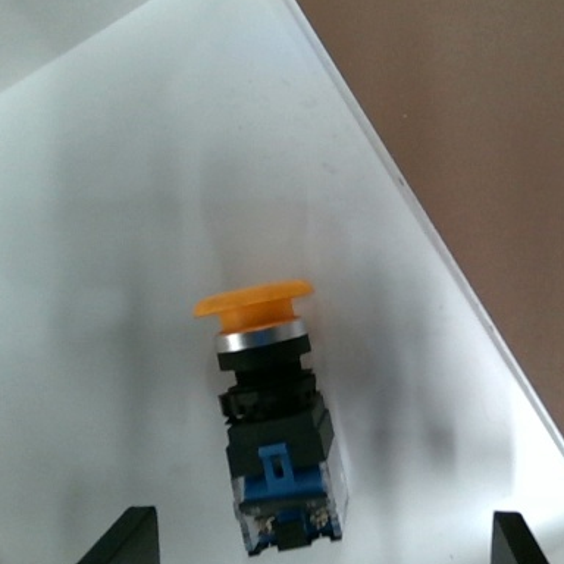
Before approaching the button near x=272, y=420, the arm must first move 0.018 m left and 0.027 m up.
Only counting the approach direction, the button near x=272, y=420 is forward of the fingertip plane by 0.013 m.
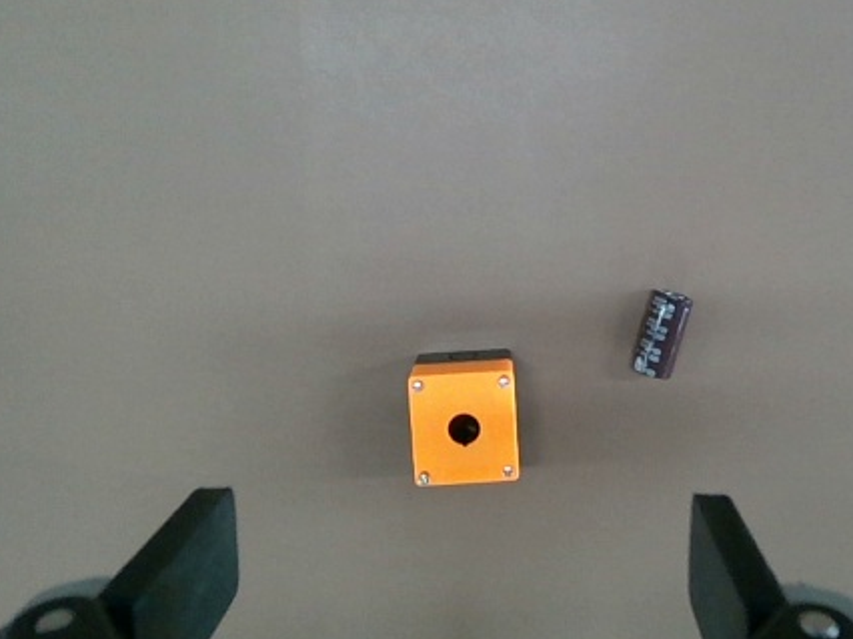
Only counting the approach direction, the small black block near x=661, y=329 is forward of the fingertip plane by 0.394 m.
